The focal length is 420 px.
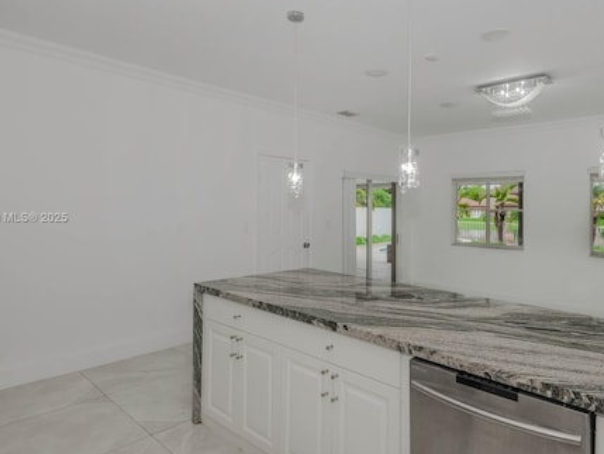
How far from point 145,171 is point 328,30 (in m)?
2.18

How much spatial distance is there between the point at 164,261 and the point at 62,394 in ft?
4.52

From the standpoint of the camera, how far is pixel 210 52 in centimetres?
356

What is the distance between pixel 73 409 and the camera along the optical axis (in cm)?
309

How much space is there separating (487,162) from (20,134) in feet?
19.2

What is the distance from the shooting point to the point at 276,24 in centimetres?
297

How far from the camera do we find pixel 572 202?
18.2 feet

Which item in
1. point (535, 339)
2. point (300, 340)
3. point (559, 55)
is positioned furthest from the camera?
point (559, 55)

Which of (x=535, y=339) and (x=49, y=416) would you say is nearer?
(x=535, y=339)

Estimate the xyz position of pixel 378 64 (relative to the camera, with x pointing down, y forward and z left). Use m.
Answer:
(-1.43, 3.65, -0.68)

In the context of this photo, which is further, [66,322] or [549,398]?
[66,322]

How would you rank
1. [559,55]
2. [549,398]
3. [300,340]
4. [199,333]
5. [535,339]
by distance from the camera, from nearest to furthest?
1. [549,398]
2. [535,339]
3. [300,340]
4. [199,333]
5. [559,55]

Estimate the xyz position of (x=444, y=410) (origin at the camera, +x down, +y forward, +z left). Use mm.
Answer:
(657, 1489, -514)

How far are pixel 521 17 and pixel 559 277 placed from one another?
4.28m

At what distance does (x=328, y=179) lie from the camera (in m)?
5.88

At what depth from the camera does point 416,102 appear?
16.1ft

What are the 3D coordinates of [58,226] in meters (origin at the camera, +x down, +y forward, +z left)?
(-0.01, 3.66, 1.98)

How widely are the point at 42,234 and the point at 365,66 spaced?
3.04 m

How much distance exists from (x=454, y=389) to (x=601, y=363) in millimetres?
487

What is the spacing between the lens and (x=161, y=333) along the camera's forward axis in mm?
4280

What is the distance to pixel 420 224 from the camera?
7.28 meters

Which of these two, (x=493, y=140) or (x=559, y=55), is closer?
(x=559, y=55)

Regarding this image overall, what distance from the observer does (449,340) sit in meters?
1.59
